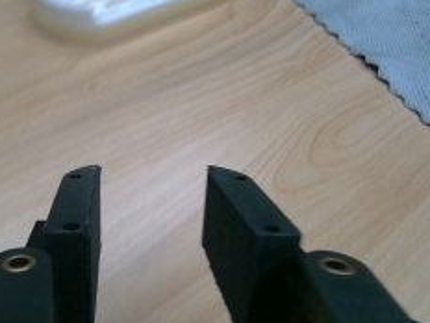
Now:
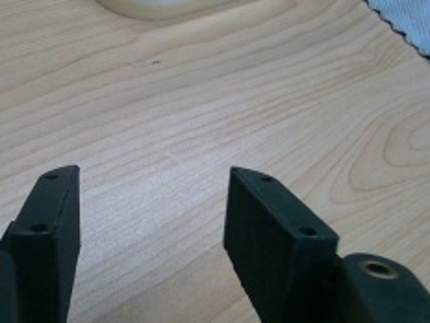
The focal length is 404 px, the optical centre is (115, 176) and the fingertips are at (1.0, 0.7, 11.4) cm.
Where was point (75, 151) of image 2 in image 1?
[13, 174]
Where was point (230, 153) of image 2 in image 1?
[161, 167]
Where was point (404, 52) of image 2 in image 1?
[336, 54]
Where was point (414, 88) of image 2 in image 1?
[342, 88]
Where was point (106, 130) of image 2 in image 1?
[42, 153]
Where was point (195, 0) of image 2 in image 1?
[132, 23]
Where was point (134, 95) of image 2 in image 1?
[71, 119]
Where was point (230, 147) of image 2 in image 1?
[161, 161]
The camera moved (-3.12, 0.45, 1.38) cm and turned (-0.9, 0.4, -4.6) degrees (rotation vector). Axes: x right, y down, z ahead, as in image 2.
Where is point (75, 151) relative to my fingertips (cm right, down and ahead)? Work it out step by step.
Match in image 1: (13, 174)
Lens distortion: small
Corrected for the turn = (13, 174) rotated by (0.9, -0.4, 4.6) degrees = (11, 159)
Parallax in x = 11 - 75 = -64 px
Pixels from centre = 11 - 115 = -104 px
Depth = (focal length · move right - pixels from centre · move ahead) / parallax = (404 · (-3.12) - (-104) · 1.38) / (-64) = (-1260.48 - (-143.52)) / (-64) = -1116.96 / (-64) = 17.5 cm
Right of the camera = (x - centre x) · depth / focal length = (75 - 115) · 17.5 / 404 = -1.7 cm
Down from the camera = (y - centre y) · depth / focal length = (151 - 176) · 17.5 / 404 = -1.1 cm
Offset = (right, down, depth) - fingertips = (-1.7, -1.1, 17.5) - (1.0, 0.7, 11.4) = (-2.7, -1.8, 6.1) cm
Between the fingers? no
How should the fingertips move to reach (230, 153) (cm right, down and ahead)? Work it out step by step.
Match in image 1: (161, 167)
Lens distortion: small
Corrected for the turn = (161, 167) rotated by (0.9, -0.4, 4.6) degrees = (159, 164)
Parallax in x = 159 - 230 = -71 px
Pixels from centre = 159 - 115 = 44 px
Depth = (focal length · move right - pixels from centre · move ahead) / parallax = (404 · (-3.12) - 44 · 1.38) / (-71) = (-1260.48 - 60.72) / (-71) = -1321.2 / (-71) = 18.6 cm
Right of the camera = (x - centre x) · depth / focal length = (230 - 115) · 18.6 / 404 = 5.3 cm
Down from the camera = (y - centre y) · depth / focal length = (153 - 176) · 18.6 / 404 = -1.1 cm
Offset = (right, down, depth) - fingertips = (5.3, -1.1, 18.6) - (1.0, 0.7, 11.4) = (4.3, -1.8, 7.2) cm
Between the fingers? no
